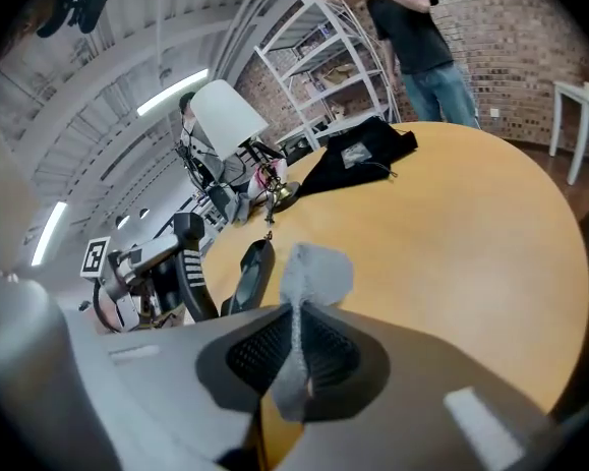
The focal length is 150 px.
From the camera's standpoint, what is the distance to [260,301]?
24.8 cm

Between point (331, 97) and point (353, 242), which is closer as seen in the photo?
point (353, 242)

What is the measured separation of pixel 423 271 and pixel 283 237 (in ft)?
0.898

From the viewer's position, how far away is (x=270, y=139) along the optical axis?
3.418 meters

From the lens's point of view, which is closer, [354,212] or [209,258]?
[354,212]

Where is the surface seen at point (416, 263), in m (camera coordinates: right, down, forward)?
(0.149, 0.036, 0.156)

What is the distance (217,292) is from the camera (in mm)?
353

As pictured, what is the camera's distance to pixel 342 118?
71.24 inches

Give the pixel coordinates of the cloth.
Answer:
(317,274)

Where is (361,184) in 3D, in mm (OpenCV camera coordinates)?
(155, -117, 324)

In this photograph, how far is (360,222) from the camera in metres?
0.254

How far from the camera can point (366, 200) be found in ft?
0.919

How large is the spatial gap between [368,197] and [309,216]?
0.136 meters

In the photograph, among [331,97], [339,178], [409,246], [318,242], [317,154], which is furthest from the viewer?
[331,97]

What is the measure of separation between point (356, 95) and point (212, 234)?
279.8 centimetres

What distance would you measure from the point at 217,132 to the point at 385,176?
0.404 m

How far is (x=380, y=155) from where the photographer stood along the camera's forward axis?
1.042ft

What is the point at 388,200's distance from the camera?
248mm
